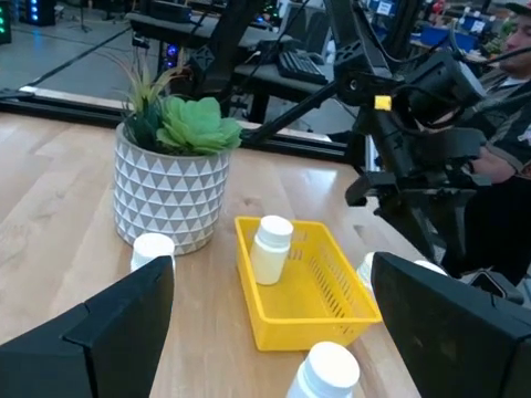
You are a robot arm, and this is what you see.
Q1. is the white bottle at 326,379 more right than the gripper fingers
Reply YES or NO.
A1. YES

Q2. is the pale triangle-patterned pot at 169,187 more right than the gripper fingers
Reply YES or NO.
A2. NO

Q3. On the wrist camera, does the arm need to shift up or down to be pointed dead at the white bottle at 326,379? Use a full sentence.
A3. In this camera frame, the fingers aim at the white bottle at 326,379 once they move down.

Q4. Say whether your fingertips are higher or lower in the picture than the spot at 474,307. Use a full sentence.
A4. The fingertips are higher in the picture.

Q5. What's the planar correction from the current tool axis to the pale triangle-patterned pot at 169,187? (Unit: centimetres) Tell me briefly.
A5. Move 8.1 cm left and 5.6 cm down.

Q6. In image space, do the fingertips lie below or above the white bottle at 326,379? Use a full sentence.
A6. In the photo, the fingertips are above the white bottle at 326,379.

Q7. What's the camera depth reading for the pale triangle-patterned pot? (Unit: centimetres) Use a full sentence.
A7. The camera sees the pale triangle-patterned pot at a depth of 37.1 cm.

